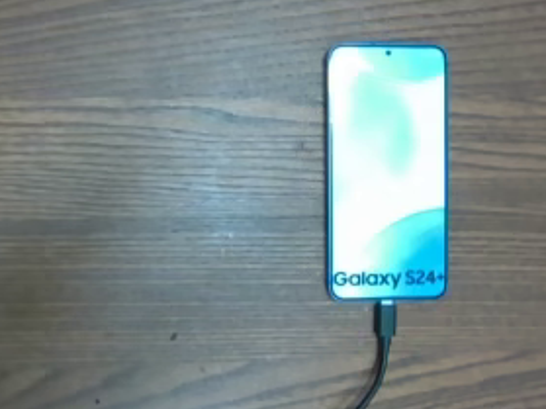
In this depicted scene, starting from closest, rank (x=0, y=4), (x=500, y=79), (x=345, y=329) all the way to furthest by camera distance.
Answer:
(x=0, y=4)
(x=345, y=329)
(x=500, y=79)

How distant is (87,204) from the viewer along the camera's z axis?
377mm

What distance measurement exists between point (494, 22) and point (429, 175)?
108 mm

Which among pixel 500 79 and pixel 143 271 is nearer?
pixel 143 271

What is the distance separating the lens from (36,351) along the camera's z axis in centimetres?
36.7

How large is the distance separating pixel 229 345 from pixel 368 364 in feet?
0.297

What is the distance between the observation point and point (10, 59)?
1.209 ft

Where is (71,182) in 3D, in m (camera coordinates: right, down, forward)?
(-0.123, -0.013, 0.375)

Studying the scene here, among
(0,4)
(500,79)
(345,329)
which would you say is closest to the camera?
(0,4)

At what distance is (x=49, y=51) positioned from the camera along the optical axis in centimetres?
37.4

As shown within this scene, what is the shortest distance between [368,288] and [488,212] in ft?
0.312

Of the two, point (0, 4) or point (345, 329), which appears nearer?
point (0, 4)

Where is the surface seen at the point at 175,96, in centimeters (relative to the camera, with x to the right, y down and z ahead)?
(-6.1, -6.6, 39.1)

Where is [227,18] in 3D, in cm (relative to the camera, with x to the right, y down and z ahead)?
(-2.9, -11.4, 39.9)

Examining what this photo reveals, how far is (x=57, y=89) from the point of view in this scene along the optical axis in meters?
0.374

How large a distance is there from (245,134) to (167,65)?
2.51 inches

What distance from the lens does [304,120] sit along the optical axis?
0.408 m

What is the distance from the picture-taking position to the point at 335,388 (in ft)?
1.341

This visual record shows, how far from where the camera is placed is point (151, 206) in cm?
38.5

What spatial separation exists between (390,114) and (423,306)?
0.123m

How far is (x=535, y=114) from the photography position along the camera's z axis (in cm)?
44.3

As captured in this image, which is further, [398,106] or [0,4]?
[398,106]

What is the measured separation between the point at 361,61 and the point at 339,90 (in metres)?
0.022
